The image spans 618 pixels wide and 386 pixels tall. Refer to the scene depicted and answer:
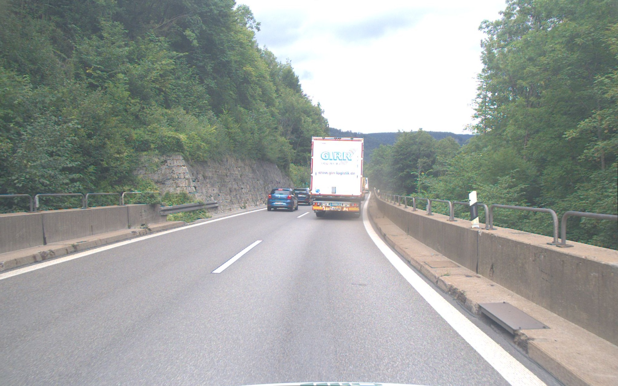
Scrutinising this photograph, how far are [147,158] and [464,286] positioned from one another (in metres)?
19.4

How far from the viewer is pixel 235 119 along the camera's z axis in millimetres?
41468

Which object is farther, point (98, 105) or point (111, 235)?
point (98, 105)

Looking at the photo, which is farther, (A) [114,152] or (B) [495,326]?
(A) [114,152]

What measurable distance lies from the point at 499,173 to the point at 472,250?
25.7 meters

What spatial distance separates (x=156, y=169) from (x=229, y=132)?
534 inches

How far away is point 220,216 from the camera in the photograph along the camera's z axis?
27548 mm

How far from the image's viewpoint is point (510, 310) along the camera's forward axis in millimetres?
6156

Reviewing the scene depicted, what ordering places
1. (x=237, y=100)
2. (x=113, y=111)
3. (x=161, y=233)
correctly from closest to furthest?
(x=161, y=233)
(x=113, y=111)
(x=237, y=100)

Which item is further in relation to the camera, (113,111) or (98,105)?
(113,111)

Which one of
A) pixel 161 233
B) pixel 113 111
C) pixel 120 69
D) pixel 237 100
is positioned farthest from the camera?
pixel 237 100

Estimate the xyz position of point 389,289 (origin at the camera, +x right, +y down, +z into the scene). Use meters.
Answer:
(1.22, 1.52, 8.34)

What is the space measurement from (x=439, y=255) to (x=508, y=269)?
3895mm

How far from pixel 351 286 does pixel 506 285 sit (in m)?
2.38

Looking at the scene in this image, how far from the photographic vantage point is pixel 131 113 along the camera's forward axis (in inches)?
1020

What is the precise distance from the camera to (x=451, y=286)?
7866 mm

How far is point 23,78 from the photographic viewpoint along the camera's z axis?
20.8 metres

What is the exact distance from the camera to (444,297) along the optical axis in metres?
7.61

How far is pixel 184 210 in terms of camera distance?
22.4 metres

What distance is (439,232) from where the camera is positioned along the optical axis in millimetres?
11850

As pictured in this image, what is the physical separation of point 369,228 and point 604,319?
1594 cm

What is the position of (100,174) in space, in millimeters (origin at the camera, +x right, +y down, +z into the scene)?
(-9228, -616, 22437)

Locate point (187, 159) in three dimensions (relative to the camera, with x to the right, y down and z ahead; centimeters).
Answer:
(-648, -148, 2669)
